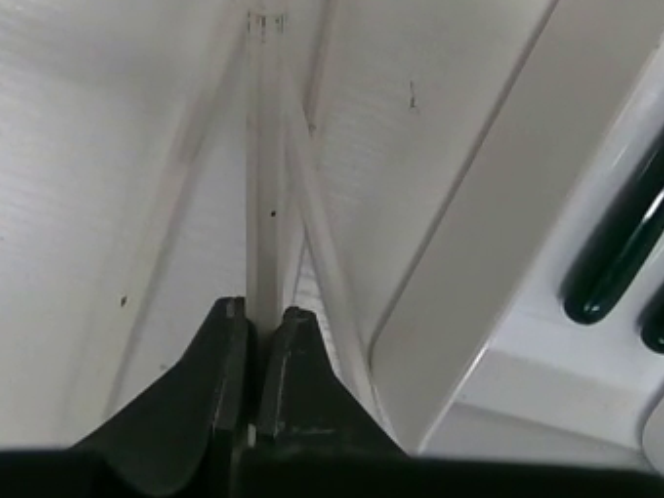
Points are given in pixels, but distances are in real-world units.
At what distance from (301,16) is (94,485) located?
0.15m

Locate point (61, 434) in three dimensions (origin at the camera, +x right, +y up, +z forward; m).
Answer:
(-0.076, -0.052, 0.211)

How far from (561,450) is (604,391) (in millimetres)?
24

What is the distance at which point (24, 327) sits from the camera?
0.19 meters

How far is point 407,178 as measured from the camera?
7.71 inches

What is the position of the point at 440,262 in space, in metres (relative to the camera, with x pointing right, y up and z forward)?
(0.027, -0.003, 0.196)

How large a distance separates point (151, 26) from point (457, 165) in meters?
0.08

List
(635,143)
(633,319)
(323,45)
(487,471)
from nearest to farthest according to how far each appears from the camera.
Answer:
(487,471)
(323,45)
(635,143)
(633,319)

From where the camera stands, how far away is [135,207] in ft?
0.60

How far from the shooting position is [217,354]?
113 mm

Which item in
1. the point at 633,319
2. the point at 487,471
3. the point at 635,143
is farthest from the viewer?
the point at 633,319

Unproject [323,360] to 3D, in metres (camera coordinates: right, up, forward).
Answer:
(-0.001, -0.016, 0.111)

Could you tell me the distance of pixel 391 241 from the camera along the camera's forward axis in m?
0.20

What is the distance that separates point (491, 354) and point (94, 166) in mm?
124

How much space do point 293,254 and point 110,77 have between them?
0.209 feet

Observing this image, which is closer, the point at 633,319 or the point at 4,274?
the point at 4,274

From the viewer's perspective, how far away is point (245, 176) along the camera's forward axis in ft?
0.61

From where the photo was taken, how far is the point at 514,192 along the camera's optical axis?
0.573ft

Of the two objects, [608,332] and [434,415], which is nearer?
[434,415]

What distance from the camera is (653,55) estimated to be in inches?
5.82

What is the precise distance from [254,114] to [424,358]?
7.2cm

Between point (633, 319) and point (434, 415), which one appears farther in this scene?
point (633, 319)

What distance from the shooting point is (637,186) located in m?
0.20
